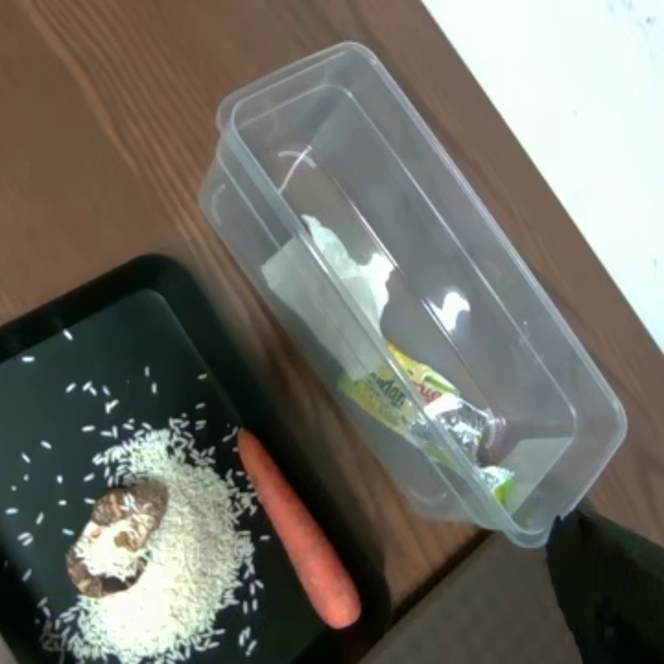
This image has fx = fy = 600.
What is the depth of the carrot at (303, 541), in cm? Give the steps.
True span ≈ 13.5 cm
Opposite edges: (240, 431), (350, 623)
Span in the image = √((350 - 240)² + (623 - 431)²) = 221 px
Depth = focal length · true span / span in the image = 600 · 13.5 / 221 = 36.7 cm
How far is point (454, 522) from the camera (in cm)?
44.4
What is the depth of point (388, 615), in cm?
40.3
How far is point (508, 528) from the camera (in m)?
0.346
